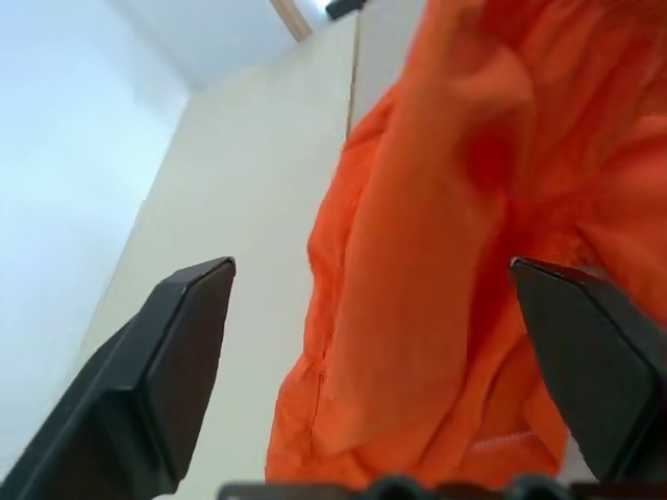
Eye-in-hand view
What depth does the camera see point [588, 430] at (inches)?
about 3.0 in
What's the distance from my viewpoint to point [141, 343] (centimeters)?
about 6.6 cm
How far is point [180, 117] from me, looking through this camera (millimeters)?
about 815 mm
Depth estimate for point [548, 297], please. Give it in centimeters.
about 8.9 cm
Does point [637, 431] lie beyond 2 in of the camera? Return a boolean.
true
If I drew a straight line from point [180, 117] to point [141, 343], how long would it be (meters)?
about 0.846 m
